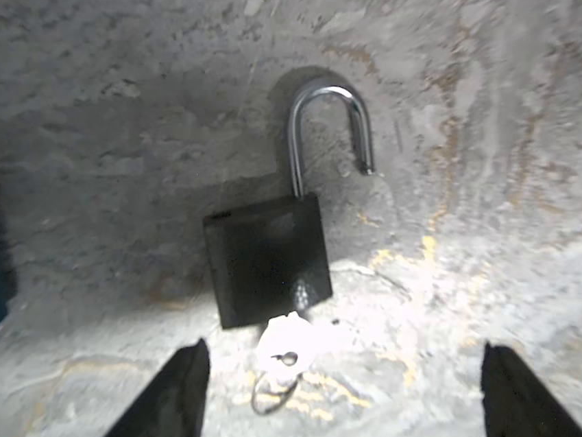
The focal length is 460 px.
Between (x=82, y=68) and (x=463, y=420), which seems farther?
(x=463, y=420)

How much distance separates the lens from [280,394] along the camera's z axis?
0.15 m

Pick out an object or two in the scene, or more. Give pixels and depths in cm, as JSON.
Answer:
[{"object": "black padlock", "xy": [268, 265], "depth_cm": 13.0}, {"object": "key", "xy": [284, 343], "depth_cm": 14.8}]

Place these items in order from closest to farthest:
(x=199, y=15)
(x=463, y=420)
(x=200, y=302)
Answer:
(x=199, y=15) < (x=200, y=302) < (x=463, y=420)

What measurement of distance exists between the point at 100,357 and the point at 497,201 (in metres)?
0.12

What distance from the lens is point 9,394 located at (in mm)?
143

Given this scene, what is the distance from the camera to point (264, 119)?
132mm

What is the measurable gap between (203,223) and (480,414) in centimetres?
11.2

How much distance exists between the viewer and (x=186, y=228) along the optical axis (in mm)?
137

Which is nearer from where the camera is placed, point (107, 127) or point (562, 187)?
point (107, 127)

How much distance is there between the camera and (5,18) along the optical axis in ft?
0.39

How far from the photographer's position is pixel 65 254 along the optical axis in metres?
0.14

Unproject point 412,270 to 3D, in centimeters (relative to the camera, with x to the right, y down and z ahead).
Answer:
(3.9, 1.5, 14.9)

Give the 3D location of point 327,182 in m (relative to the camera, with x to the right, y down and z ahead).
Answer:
(0.011, -0.011, 0.139)

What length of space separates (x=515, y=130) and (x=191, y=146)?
0.10 m

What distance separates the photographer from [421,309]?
0.500 feet

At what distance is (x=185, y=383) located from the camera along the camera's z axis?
0.10 m

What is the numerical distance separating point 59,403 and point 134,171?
2.44 inches
